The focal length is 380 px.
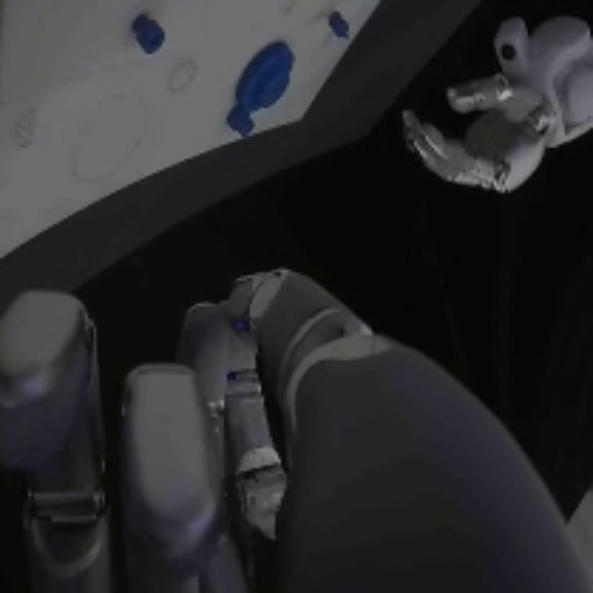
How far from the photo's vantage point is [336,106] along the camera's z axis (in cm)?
56.7

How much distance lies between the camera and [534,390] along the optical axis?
0.90m

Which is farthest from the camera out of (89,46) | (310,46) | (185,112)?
(310,46)

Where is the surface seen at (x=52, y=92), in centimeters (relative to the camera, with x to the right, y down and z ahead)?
(-11.6, -8.4, 16.1)

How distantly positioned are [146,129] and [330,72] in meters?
0.27

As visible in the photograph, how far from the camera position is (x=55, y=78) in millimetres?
154

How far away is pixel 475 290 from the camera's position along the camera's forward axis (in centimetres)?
84.2

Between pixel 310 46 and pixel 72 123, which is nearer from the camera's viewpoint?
pixel 72 123

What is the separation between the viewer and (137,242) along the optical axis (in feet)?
1.27

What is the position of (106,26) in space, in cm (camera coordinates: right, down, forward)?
(-8.9, -10.5, 15.9)

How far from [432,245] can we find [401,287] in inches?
4.17

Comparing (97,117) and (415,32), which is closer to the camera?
(97,117)

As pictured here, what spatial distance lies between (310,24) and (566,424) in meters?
1.12

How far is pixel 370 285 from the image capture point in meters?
0.83

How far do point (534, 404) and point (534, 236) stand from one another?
372 mm

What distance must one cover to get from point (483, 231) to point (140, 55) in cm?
80.9

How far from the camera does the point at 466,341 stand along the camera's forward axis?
0.86m

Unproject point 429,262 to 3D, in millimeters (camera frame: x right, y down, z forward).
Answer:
(295, -68, 831)

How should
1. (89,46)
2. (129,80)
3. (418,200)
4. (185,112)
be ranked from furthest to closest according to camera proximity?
(418,200) → (185,112) → (129,80) → (89,46)

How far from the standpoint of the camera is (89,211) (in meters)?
0.28

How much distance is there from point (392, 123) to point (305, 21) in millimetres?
564

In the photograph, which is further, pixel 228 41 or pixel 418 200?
pixel 418 200

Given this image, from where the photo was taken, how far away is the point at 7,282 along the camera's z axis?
237 mm
